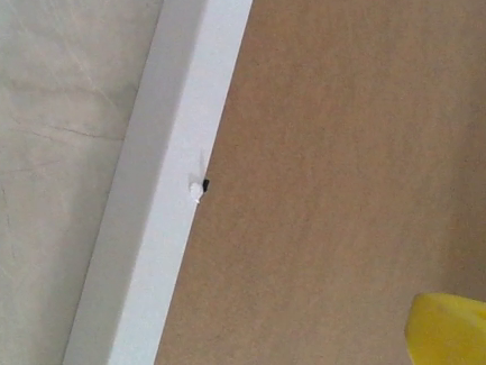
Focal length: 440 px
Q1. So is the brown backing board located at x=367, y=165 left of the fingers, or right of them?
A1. Right.

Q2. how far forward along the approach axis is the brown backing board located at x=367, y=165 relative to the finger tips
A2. 12.6 centimetres.

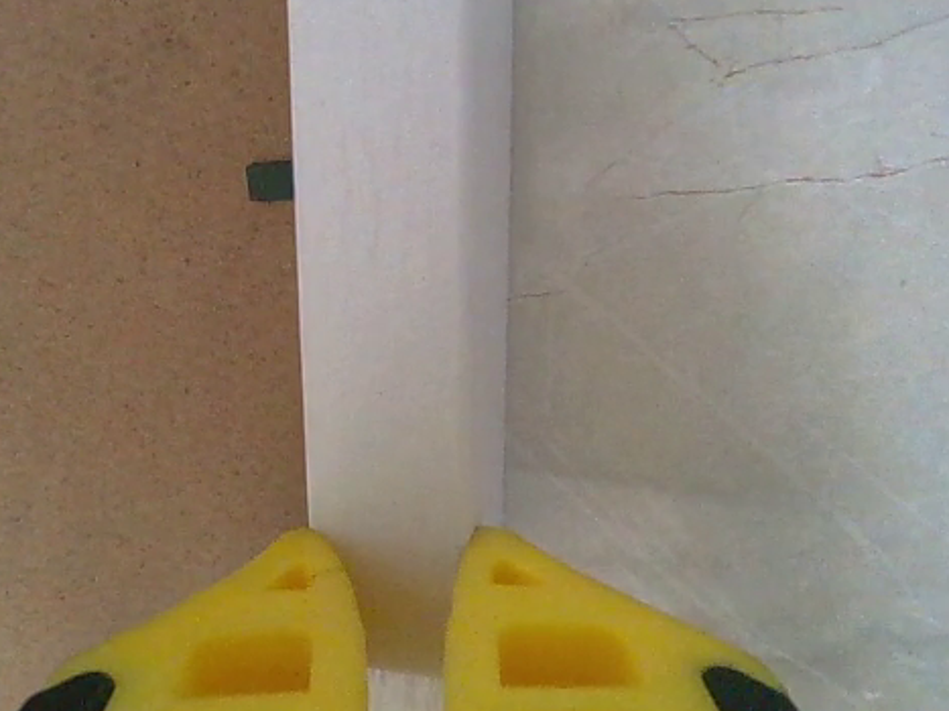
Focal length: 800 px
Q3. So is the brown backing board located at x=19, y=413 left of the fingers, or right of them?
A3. Left.

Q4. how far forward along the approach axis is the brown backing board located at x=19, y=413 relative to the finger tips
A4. 4.3 centimetres.

